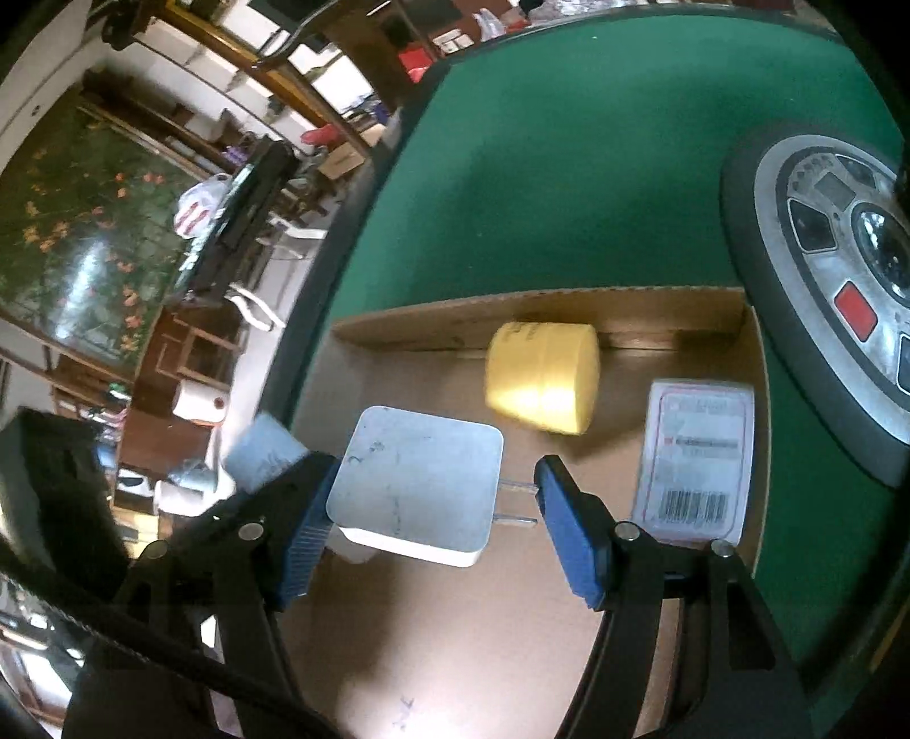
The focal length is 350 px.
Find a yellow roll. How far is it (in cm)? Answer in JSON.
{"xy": [541, 368], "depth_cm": 10.1}
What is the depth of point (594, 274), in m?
0.139
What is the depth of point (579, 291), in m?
0.097
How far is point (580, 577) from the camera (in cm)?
6.6
